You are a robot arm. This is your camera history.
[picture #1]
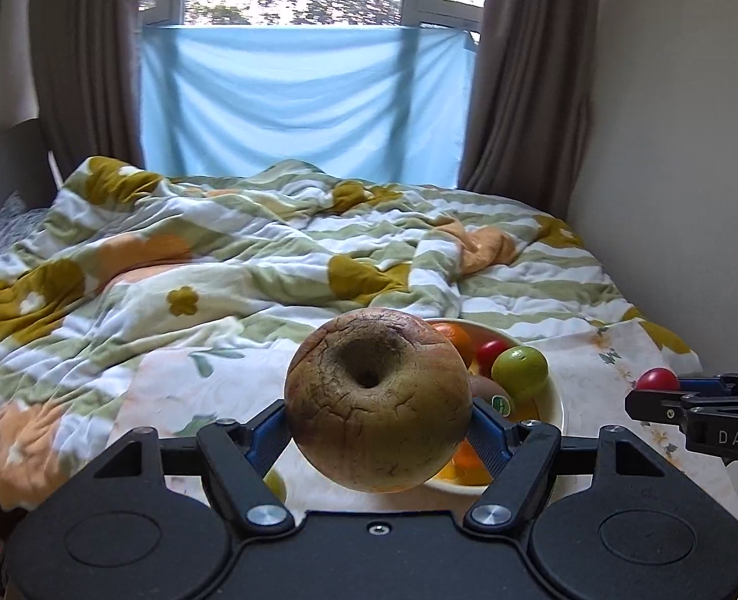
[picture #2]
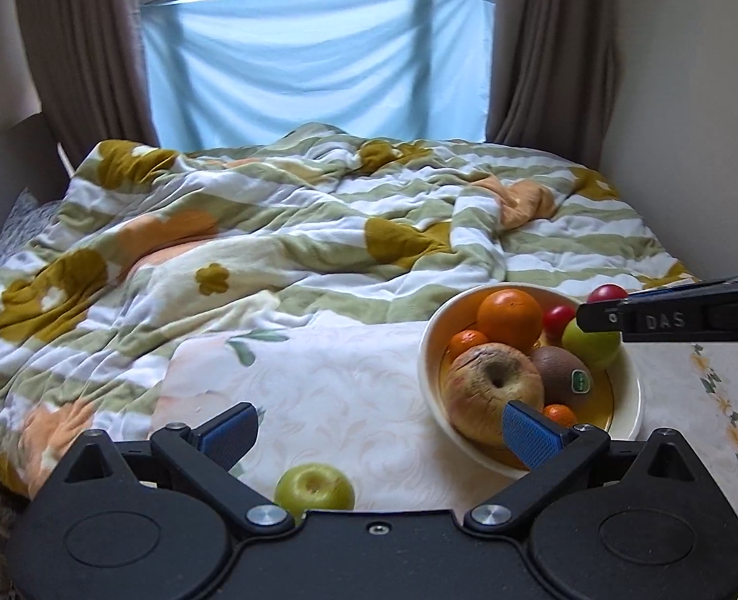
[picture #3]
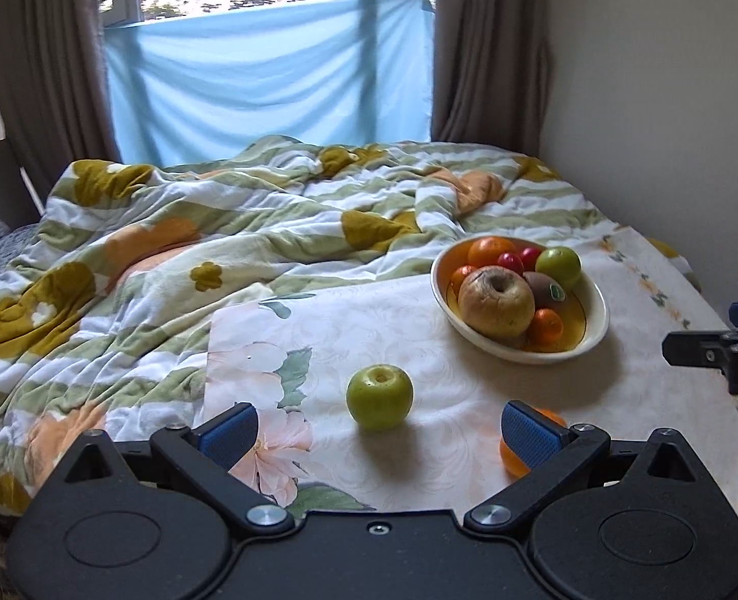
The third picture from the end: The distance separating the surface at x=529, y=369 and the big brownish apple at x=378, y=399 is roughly 0.252 m.
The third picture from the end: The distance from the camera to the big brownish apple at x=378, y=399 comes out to 0.116 m.
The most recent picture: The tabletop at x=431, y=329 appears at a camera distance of 0.378 m.
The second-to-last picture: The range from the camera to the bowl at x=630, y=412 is 0.247 m.
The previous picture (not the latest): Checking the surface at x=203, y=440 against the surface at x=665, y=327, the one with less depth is the surface at x=203, y=440.
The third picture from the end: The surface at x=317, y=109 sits 1.334 m from the camera.
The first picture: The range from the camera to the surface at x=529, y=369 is 0.322 m.
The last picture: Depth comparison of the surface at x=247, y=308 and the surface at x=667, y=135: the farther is the surface at x=667, y=135.
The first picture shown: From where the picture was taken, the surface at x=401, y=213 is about 1.073 m away.
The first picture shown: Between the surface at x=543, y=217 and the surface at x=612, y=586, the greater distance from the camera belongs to the surface at x=543, y=217.
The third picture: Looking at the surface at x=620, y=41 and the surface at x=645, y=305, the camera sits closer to the surface at x=645, y=305.
